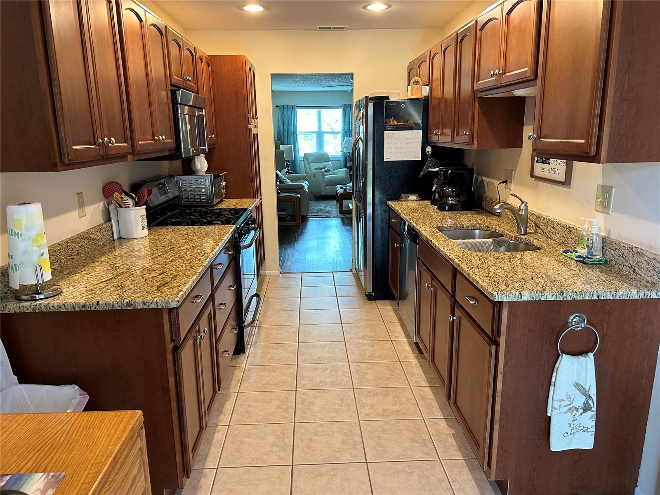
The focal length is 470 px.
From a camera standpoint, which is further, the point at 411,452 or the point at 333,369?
the point at 333,369

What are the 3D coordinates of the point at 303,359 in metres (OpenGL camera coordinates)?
(-0.17, -0.74, -3.13)

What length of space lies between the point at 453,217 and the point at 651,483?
1.84 m

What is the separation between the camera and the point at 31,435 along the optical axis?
112 cm

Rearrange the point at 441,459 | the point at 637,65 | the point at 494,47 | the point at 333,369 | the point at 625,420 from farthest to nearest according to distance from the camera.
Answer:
the point at 333,369 → the point at 494,47 → the point at 441,459 → the point at 625,420 → the point at 637,65

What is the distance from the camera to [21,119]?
1599mm

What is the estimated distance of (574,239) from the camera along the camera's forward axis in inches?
90.5

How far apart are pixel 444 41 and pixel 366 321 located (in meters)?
2.18

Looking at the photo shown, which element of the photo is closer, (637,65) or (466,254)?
(637,65)

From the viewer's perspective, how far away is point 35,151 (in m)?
1.63

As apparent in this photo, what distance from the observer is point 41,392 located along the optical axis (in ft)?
5.45

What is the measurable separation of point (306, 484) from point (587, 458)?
1.14m

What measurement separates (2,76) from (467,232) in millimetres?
2450

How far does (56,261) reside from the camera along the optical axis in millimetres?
2117

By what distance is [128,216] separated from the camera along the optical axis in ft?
8.88

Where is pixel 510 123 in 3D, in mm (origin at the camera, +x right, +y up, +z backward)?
(1125, 774, -2918)

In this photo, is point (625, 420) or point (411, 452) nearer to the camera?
point (625, 420)

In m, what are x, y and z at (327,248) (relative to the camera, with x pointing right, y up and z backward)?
(-0.04, -0.01, -6.16)

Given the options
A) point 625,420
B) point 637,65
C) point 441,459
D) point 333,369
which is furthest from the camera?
point 333,369

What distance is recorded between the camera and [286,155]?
35.9 ft

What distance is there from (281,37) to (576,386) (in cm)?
411

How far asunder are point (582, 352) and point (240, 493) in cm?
148

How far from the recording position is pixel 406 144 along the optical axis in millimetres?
3939
